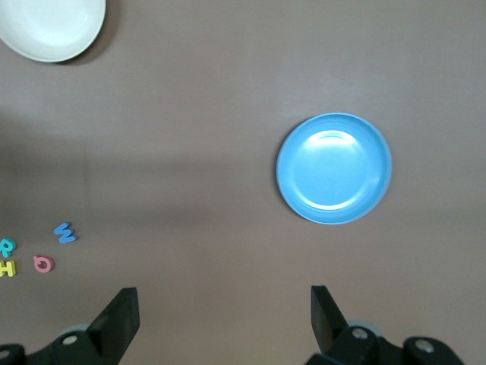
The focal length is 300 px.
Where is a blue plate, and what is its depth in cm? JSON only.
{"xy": [335, 159], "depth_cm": 52.8}
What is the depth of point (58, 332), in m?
0.605
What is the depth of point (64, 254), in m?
0.574
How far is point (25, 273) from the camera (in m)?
0.582
